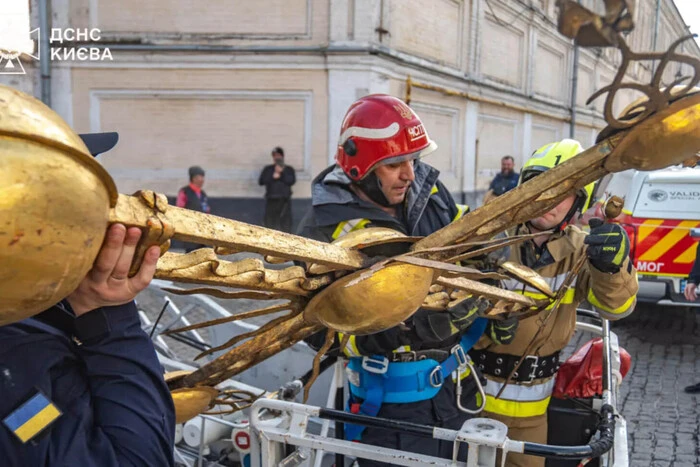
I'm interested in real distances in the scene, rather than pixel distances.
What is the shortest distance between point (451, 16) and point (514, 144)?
225 inches

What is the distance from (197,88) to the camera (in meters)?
12.5

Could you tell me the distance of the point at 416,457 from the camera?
216 centimetres

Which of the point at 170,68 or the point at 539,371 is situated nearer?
the point at 539,371

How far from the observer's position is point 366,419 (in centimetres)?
229

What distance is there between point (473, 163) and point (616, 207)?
1516 centimetres

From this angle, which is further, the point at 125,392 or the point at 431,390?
the point at 431,390

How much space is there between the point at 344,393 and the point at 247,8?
34.6 ft

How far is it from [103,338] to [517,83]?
64.2ft

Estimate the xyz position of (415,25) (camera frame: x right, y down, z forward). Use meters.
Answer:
(1.40, -4.43, 14.12)

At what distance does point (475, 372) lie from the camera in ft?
9.49

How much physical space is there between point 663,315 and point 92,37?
10763 mm

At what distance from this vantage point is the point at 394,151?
106 inches

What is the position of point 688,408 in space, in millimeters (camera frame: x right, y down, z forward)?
(2780, 1437, 5441)

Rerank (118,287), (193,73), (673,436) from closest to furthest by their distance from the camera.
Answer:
(118,287) < (673,436) < (193,73)

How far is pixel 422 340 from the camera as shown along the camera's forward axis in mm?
2486

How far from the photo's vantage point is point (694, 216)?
23.5 ft

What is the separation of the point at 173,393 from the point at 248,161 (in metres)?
11.1

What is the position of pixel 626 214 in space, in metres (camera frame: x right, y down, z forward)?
(3.13, -0.21, 7.49)

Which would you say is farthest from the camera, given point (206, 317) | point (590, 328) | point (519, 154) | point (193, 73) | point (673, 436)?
point (519, 154)

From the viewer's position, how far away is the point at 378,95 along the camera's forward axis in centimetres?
287

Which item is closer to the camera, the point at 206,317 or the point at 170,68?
the point at 206,317

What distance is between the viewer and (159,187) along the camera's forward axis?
12.8 metres
